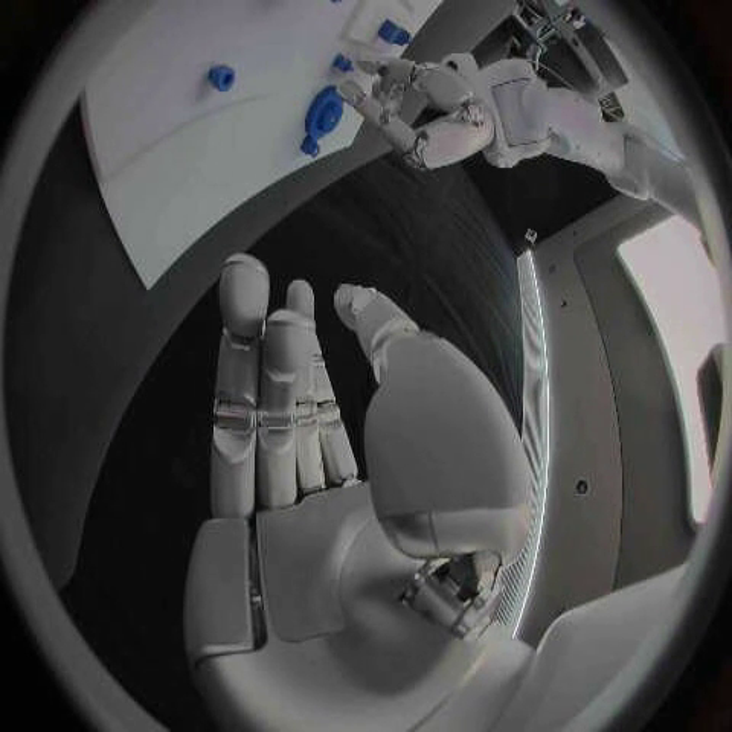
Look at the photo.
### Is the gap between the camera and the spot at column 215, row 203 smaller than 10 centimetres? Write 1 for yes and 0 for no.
0

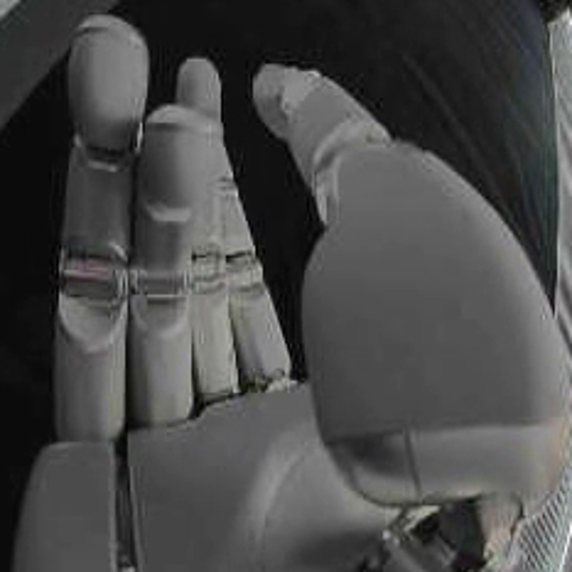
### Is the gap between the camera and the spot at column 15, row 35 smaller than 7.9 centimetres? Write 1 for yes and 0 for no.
0

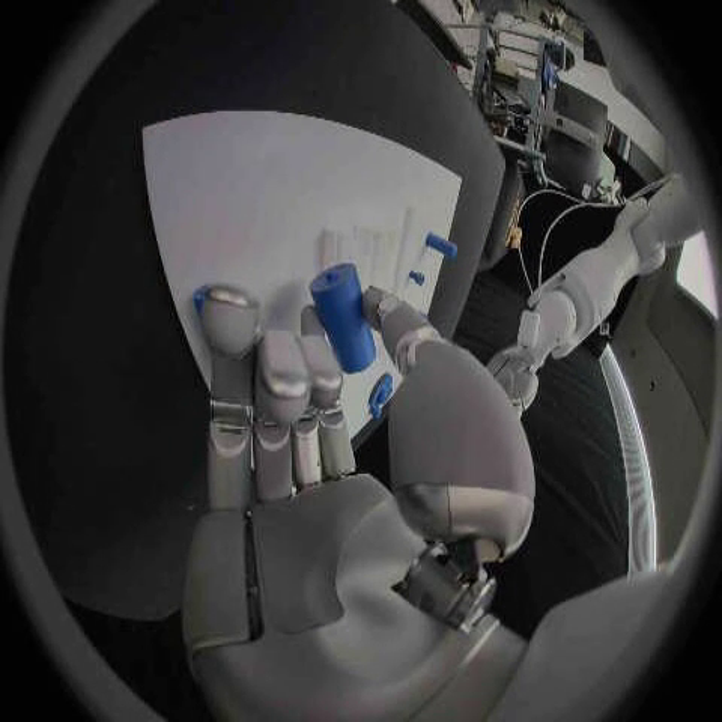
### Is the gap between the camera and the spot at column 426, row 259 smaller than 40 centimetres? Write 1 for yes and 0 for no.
1

